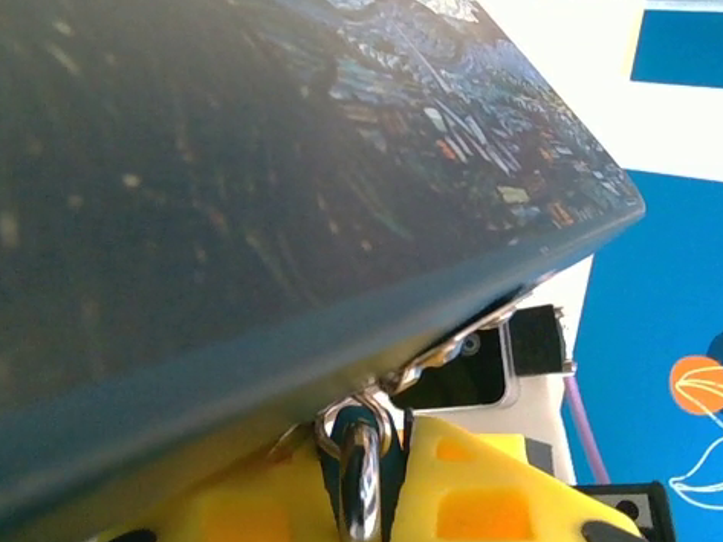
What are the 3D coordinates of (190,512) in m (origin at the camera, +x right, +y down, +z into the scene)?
(-0.019, 0.027, 0.068)

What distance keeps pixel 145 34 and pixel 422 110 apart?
0.155ft

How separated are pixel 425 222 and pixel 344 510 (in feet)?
0.11

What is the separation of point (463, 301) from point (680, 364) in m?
0.68

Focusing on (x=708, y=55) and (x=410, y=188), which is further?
(x=708, y=55)

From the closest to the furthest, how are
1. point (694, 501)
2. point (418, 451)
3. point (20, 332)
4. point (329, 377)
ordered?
point (20, 332), point (329, 377), point (418, 451), point (694, 501)

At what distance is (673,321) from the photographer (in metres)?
0.67

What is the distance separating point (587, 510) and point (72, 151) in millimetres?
63

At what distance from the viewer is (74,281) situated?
41 millimetres

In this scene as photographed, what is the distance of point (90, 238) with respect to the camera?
4.4 cm

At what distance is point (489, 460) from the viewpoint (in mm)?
80

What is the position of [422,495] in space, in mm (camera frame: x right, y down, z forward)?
(7, 26, 71)

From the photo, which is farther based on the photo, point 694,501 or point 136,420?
point 694,501

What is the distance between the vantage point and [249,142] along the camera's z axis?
0.199 feet

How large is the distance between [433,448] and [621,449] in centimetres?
66.8

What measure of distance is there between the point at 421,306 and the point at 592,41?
0.80 m

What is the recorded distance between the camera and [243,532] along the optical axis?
0.07 metres

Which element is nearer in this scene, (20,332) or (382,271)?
(20,332)

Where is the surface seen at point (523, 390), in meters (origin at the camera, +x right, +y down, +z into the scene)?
(0.054, 0.039, 0.202)

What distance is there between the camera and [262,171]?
0.06 meters

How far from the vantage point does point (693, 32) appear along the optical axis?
0.71 metres

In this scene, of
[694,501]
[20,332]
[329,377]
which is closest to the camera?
[20,332]

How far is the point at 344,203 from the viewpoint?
0.215 feet
